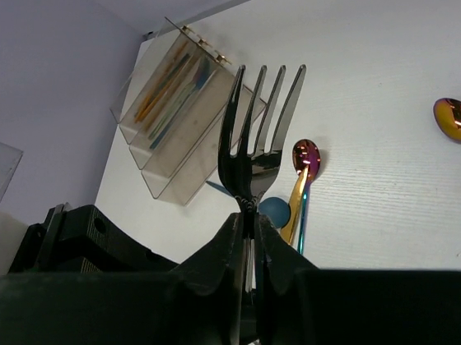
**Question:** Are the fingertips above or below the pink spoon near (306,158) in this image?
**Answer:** In the image, the fingertips are below the pink spoon near (306,158).

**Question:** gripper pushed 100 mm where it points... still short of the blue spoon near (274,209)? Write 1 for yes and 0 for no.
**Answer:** 1

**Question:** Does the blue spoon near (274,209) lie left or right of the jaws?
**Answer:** Easy: right.

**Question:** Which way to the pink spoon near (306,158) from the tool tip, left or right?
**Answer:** Going by the photo, right.

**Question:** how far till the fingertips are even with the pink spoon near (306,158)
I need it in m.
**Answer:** 0.199 m forward.

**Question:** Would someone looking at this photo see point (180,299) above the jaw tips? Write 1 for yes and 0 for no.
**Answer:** 0.

